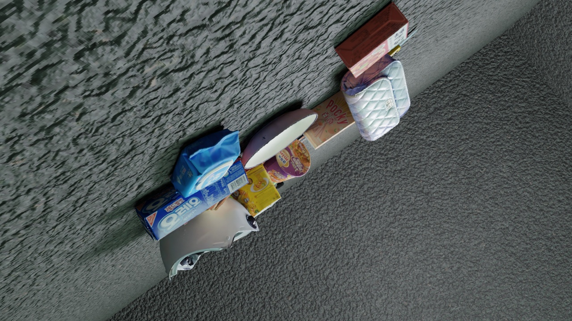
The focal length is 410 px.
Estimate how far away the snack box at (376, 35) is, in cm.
69.4
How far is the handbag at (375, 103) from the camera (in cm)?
89.5
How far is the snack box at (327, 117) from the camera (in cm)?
97.8
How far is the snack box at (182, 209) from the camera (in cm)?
76.1
